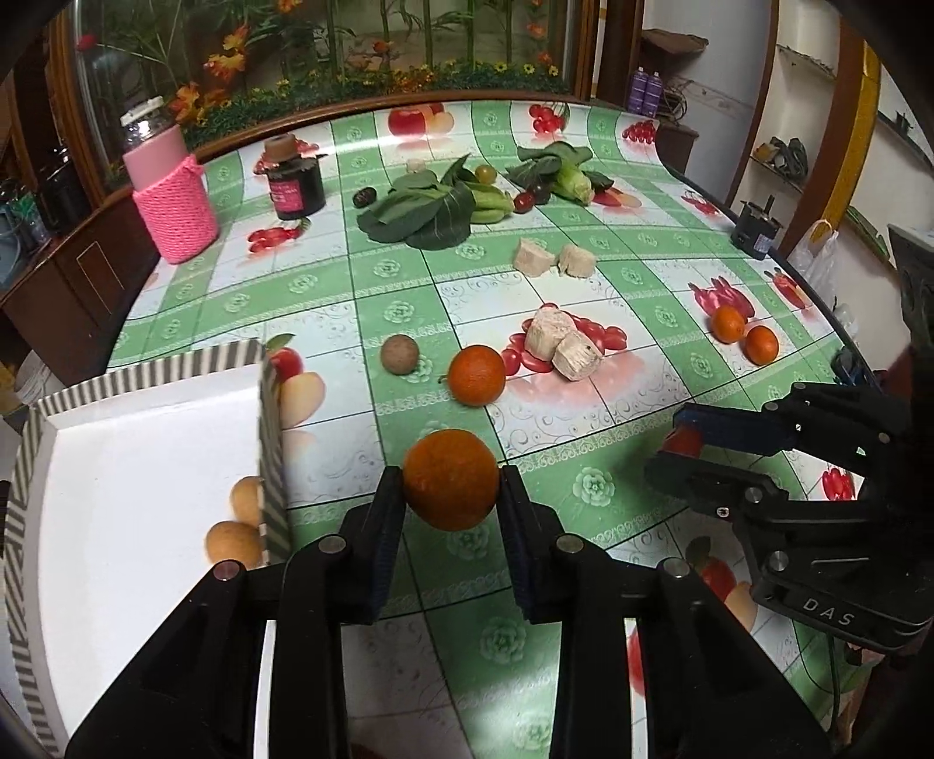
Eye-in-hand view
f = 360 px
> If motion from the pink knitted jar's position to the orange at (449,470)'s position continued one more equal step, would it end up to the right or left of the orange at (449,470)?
right
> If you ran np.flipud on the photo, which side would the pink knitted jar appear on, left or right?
left
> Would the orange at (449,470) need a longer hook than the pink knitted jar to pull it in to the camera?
no
